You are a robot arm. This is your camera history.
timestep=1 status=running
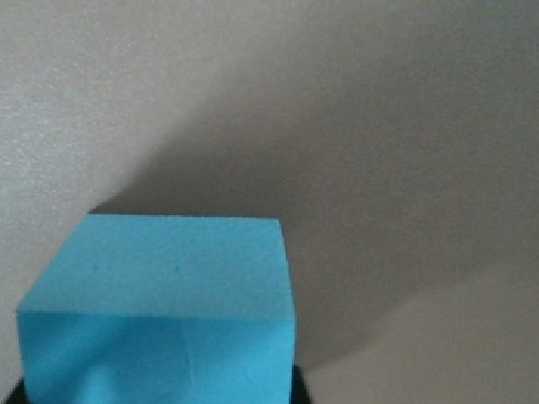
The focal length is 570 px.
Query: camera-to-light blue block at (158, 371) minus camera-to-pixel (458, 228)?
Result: Around -5 cm.
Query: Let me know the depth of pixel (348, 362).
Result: Around 19 cm.
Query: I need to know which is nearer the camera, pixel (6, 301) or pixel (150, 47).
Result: Pixel (150, 47).
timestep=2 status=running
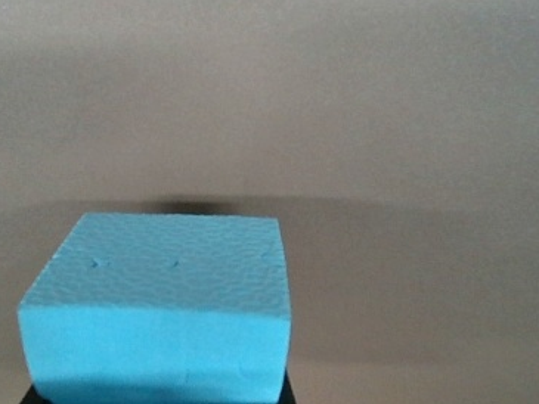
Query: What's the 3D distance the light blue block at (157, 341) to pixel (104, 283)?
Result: Around 2 cm.
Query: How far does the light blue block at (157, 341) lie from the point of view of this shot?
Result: Around 12 cm.
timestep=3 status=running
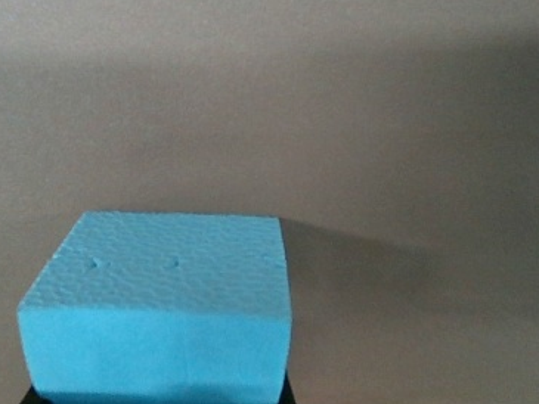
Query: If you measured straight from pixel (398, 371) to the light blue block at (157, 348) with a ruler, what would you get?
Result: Around 10 cm.
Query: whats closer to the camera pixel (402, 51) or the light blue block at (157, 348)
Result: The light blue block at (157, 348).
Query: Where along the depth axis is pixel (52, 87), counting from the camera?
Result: Around 16 cm.
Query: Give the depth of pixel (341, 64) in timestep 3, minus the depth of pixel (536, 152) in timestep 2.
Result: -4 cm.
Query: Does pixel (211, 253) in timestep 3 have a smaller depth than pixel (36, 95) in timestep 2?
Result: Yes.
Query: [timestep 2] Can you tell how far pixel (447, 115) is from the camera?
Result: Around 19 cm.
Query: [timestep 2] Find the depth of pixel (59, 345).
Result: Around 12 cm.
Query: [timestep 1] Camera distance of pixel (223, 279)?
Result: Around 14 cm.
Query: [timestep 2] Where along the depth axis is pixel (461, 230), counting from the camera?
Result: Around 21 cm.
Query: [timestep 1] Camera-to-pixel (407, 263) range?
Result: Around 18 cm.
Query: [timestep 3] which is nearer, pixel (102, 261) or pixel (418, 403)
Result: Pixel (102, 261).
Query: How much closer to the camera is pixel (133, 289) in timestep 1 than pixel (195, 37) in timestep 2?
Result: 5 cm.
